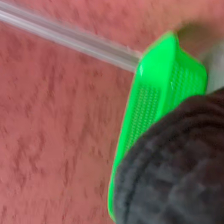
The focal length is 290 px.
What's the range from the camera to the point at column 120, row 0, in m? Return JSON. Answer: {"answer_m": 0.625}
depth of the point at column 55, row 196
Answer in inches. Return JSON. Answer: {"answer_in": 31.7}
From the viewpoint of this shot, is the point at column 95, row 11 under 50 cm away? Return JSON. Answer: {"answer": false}
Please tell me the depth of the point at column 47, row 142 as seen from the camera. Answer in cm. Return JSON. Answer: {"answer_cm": 82.1}
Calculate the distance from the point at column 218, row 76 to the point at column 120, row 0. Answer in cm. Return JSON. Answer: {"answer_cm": 23.5}
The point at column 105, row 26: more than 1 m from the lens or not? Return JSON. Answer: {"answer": false}
